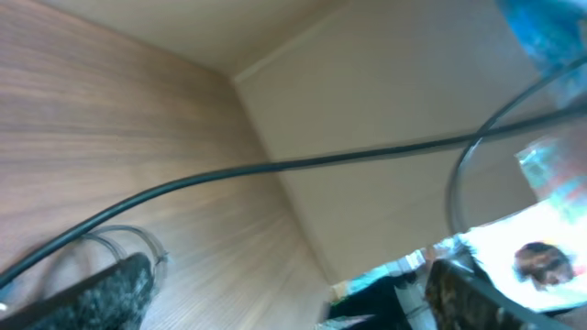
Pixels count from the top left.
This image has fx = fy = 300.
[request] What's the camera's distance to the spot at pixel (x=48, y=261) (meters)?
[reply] 0.310 m
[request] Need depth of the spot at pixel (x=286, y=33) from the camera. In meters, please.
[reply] 0.919 m
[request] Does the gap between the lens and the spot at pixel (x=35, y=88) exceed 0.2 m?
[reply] yes
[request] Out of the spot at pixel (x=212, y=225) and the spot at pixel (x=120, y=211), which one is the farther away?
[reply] the spot at pixel (x=212, y=225)
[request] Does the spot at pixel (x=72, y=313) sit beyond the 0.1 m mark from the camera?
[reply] no
